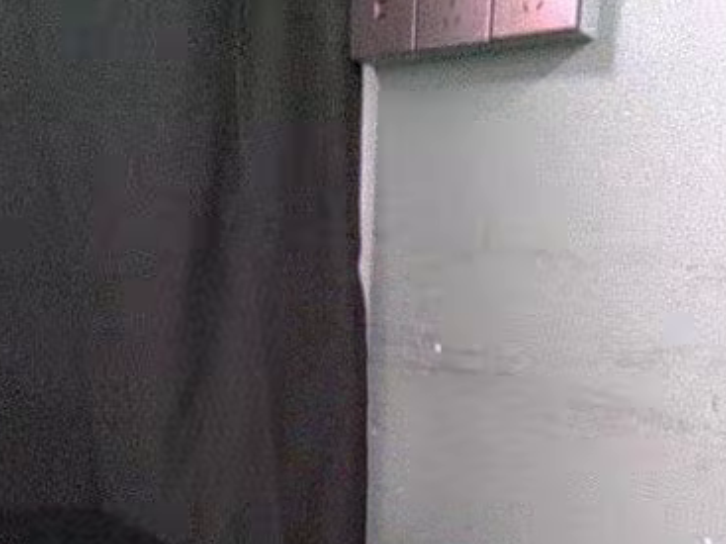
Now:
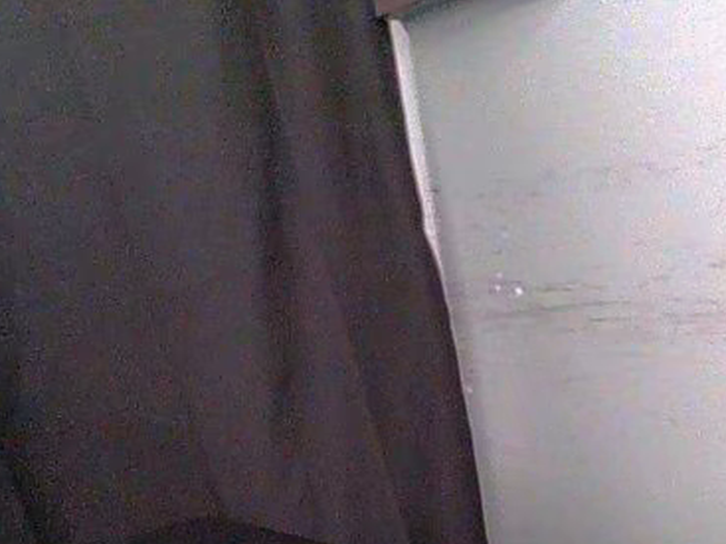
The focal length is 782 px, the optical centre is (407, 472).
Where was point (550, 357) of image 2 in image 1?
[456, 417]
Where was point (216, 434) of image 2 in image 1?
[108, 425]
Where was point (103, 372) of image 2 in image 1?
[0, 340]
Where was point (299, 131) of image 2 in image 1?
[254, 147]
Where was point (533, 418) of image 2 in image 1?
[429, 473]
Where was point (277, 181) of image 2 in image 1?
[222, 190]
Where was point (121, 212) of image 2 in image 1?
[54, 184]
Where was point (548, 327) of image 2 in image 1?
[459, 388]
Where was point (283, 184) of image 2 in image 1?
[227, 195]
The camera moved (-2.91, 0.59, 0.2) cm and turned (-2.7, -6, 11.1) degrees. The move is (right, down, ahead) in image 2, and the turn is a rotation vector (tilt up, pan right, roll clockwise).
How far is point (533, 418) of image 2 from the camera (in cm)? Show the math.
In image 1: (429, 473)
Lens distortion: small
Without the rotation = (429, 473) rotated by (2.7, 6, -11.1) degrees = (507, 424)
Parallax in x = 507 − 533 = -26 px
Pixels from centre = 507 − 407 = 100 px
Depth = (focal length × move right − pixels from centre × move ahead) / parallax = (782 × (-2.91) − 100 × 0.2) / (-26) = (-2275.62 − 20) / (-26) = -2295.62 / (-26) = 88.3 cm
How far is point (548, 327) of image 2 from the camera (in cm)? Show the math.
In image 1: (459, 388)
Lens distortion: small
Without the rotation = (459, 388) rotated by (2.7, 6, -11.1) degrees = (521, 333)
Parallax in x = 521 − 548 = -27 px
Pixels from centre = 521 − 407 = 114 px
Depth = (focal length × move right − pixels from centre × move ahead) / parallax = (782 × (-2.91) − 114 × 0.2) / (-27) = (-2275.62 − 22.8) / (-27) = -2298.42 / (-27) = 85.1 cm
